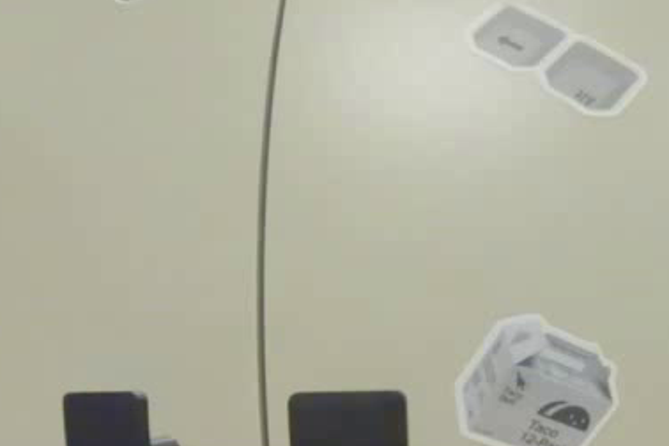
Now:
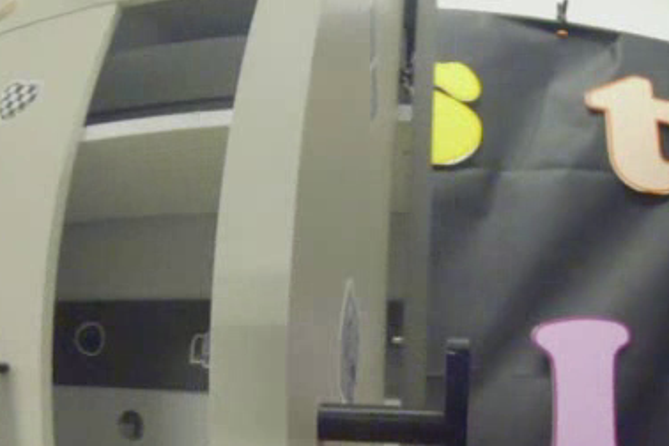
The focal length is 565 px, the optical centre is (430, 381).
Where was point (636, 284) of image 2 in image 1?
out of view
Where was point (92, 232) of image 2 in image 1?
hidden
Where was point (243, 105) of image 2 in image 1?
moved
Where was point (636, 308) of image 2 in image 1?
out of view
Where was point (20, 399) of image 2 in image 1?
out of view
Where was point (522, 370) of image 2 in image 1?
out of view
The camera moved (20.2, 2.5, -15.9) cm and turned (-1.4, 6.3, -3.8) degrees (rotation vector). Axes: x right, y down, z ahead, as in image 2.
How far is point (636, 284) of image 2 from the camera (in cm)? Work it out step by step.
Same point in image 1: out of view, so can't triangulate
Depth by eye ≈ 89.1 cm
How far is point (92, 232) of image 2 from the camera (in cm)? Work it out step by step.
Same point in image 1: hidden, so can't triangulate
Depth by eye ≈ 60.8 cm
